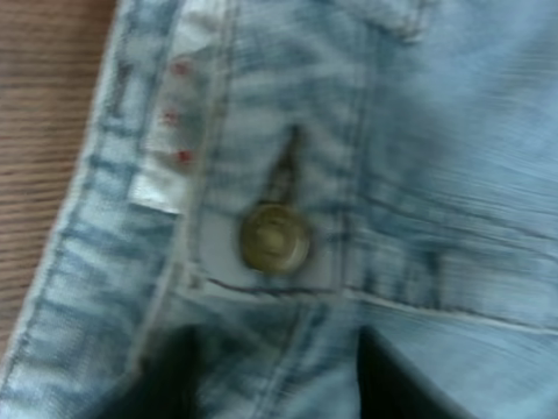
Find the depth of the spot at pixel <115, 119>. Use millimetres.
86 mm

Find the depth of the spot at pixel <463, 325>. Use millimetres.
126 mm

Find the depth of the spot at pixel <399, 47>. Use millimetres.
107 mm

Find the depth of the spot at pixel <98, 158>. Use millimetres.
87 mm

